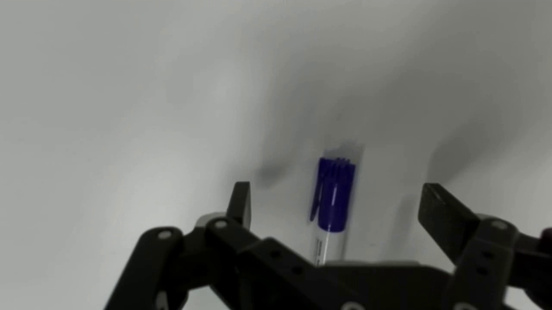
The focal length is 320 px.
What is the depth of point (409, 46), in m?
0.15
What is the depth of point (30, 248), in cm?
20.0
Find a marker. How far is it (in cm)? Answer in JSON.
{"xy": [336, 169], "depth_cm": 16.3}
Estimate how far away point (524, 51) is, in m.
0.15
